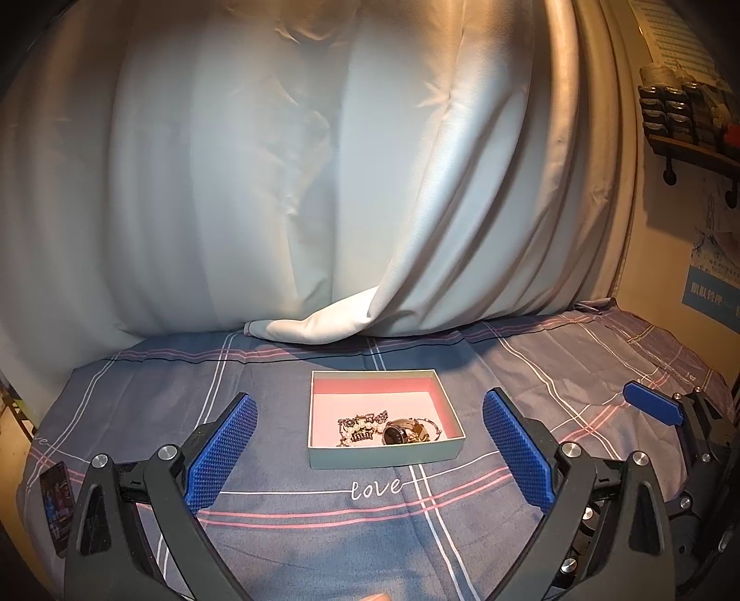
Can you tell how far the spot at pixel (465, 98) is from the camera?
27 cm.
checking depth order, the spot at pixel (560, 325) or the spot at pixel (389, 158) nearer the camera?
The spot at pixel (389, 158).
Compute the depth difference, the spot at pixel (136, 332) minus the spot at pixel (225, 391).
8 cm.
